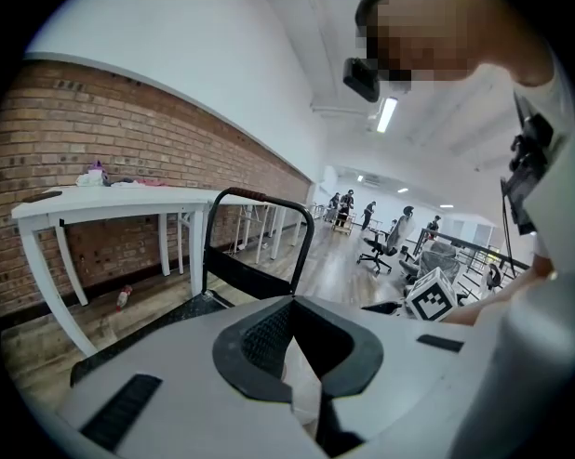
- What distance separates the surface at (348, 152) from the camera, in centimetres? Answer in a sentence.
- From where the picture was taken, the surface at (348, 152) is about 351cm away.
- what is distance of the surface at (200, 239) to the camera
Give it in centimetres. Answer in a sentence.
- Looking through the camera, the surface at (200, 239) is about 69cm away.
- How much distance lies between the surface at (285, 218) and the surface at (200, 239), point to point, in centimetres? Answer in a sentence.
- The surface at (285, 218) and the surface at (200, 239) sit about 252cm from each other.
- Which is the closer of the two, the surface at (252, 254) or the surface at (299, 185)? Answer in a sentence.
- Between the surface at (252, 254) and the surface at (299, 185), the one more in the foreground is the surface at (252, 254).
- What's the depth to the surface at (285, 218), in centimetres? Answer in a sentence.
- In camera coordinates, the surface at (285, 218) has a depth of 316cm.
